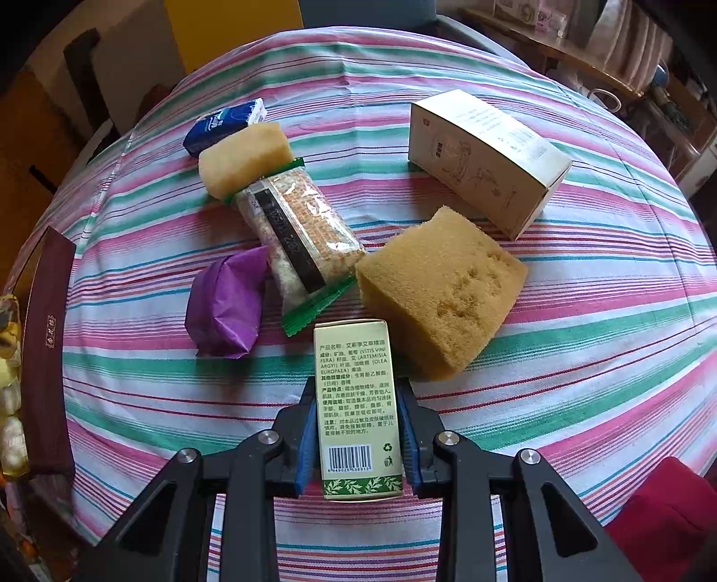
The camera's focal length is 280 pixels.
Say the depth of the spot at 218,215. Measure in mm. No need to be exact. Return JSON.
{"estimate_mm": 170}
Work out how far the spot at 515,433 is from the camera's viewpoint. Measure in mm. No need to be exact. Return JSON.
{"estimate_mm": 107}
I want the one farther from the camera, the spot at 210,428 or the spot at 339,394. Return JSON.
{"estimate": "spot at 210,428"}
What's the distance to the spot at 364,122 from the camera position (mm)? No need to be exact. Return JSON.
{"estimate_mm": 188}
